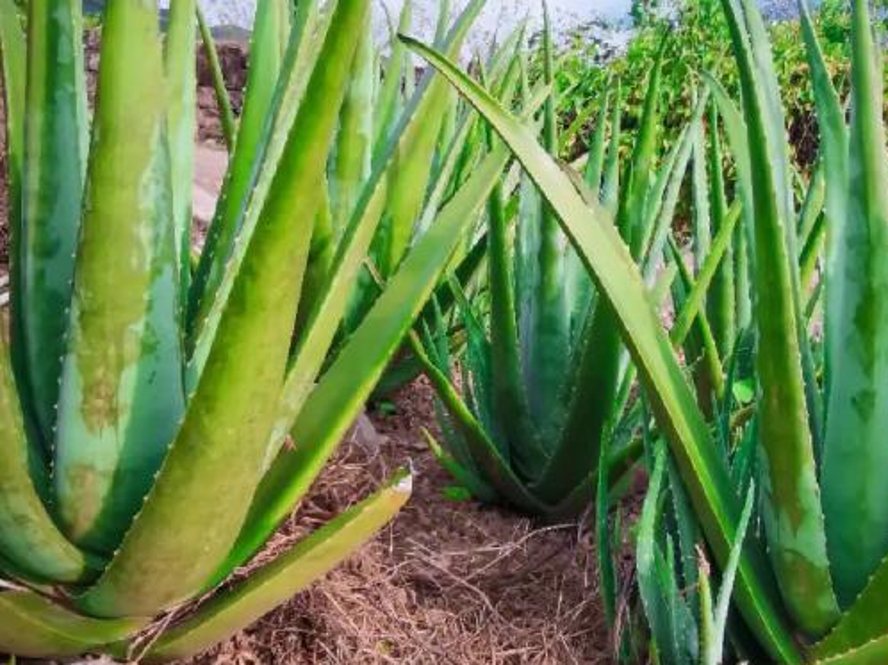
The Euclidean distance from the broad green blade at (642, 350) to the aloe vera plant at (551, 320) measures 47 cm.
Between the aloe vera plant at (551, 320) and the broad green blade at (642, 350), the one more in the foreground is the broad green blade.
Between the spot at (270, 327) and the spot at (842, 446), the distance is 47 cm.
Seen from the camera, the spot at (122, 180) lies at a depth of 110 cm.
